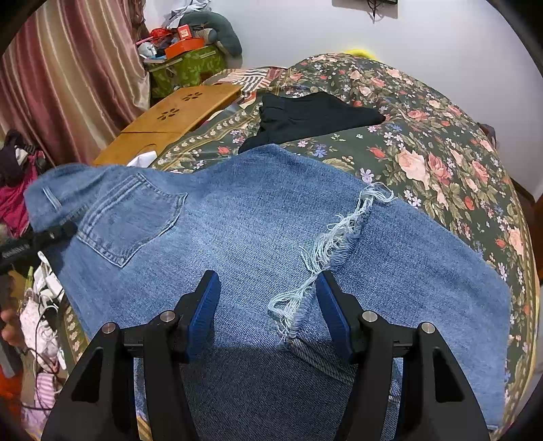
Between the frayed tear at <335, 244> and the wooden lap table at <176, 115>, the distance is 64 cm.
Relative to the frayed tear at <335, 244>, the wooden lap table at <176, 115> is further back by 42 cm.
Between the surface at <210, 361> and the surface at <197, 144>, the one that comes first in depth is the surface at <210, 361>.
The range from the camera to the surface at <330, 151> is 22 cm.
The vector from the surface at <297, 50> to the black garment at <312, 115> has a length of 119 cm.
The photo places the surface at <239, 139> at a depth of 38 cm.
Along the depth axis, the black garment at <312, 115> lies beyond the surface at <313, 164> by 21 cm.
